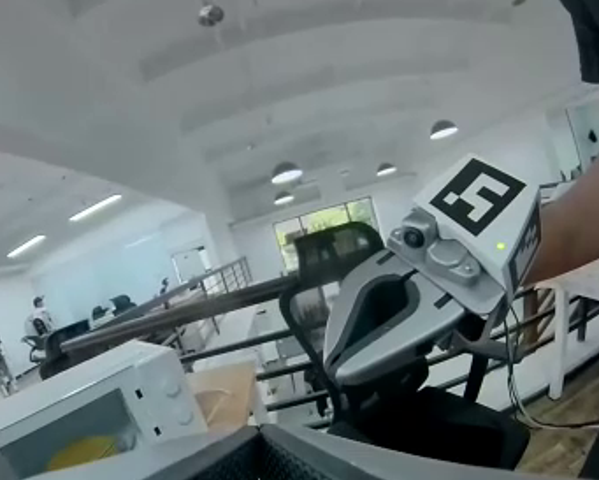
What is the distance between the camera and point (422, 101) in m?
4.880

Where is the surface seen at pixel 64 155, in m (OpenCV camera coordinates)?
(-1.556, -0.651, 1.396)

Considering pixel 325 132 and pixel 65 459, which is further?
pixel 325 132

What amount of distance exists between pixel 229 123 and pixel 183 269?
3.010m

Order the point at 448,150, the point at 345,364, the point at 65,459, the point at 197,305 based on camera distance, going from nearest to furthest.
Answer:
the point at 345,364 → the point at 65,459 → the point at 197,305 → the point at 448,150

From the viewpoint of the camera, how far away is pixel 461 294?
167 mm

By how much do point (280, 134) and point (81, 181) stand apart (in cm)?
375.2

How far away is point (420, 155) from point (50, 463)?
26.898 feet

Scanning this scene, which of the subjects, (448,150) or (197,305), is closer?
(197,305)

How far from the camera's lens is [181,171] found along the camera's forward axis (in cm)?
388.1

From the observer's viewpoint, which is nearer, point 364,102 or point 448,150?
point 364,102

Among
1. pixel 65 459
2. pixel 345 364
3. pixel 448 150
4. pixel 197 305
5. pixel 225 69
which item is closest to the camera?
pixel 345 364

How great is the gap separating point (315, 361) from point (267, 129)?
15.276 feet

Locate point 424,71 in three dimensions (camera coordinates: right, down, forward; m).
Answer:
(2.118, -2.868, 4.110)

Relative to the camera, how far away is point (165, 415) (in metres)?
0.458

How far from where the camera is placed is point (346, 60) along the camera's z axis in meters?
3.681

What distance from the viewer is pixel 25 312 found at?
4.160 metres

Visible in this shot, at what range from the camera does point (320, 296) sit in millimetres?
866

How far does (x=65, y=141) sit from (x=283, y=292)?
1796 mm

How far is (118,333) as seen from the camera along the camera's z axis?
3.334 ft

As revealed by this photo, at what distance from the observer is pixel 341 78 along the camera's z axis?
4.001 metres

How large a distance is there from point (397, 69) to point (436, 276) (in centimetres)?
497.9

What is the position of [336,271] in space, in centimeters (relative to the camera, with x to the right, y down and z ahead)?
(12.4, 10.4, 88.5)
